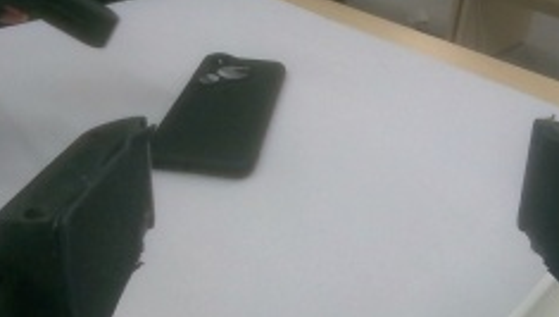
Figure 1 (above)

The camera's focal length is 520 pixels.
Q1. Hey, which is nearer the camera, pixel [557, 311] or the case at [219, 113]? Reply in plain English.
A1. I'd say pixel [557, 311].

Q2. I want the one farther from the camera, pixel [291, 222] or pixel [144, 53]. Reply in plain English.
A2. Farther: pixel [144, 53]

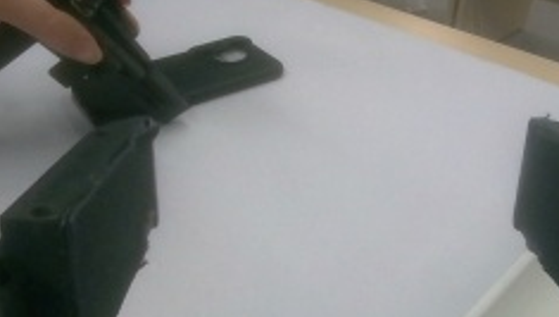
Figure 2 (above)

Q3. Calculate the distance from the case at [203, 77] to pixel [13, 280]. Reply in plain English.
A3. Approximately 367 millimetres.

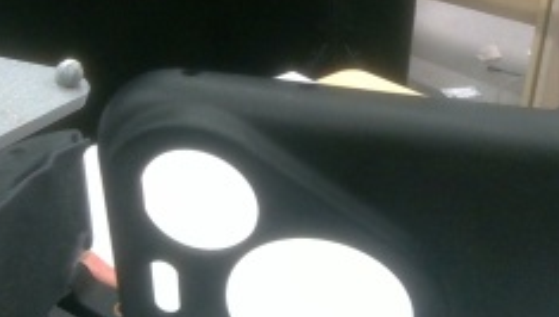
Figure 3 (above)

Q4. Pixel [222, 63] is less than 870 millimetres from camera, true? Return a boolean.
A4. false

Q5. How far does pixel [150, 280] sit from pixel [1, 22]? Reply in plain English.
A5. About 1106 millimetres.

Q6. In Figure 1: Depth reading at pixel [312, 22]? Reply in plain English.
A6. 574 millimetres.

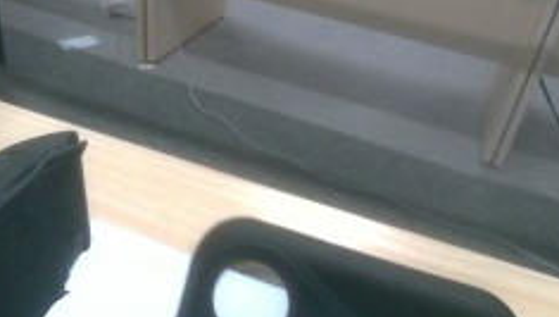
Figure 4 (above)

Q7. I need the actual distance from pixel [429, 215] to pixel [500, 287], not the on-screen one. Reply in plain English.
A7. I get 1077 millimetres.

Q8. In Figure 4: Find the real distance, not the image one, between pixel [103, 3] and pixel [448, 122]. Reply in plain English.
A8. I'd say 1446 millimetres.

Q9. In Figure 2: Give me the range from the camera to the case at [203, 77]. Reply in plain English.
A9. About 424 millimetres.

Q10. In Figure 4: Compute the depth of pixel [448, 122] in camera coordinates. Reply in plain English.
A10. It's about 1741 millimetres away.

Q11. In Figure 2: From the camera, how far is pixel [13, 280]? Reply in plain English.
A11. 68 millimetres from the camera.

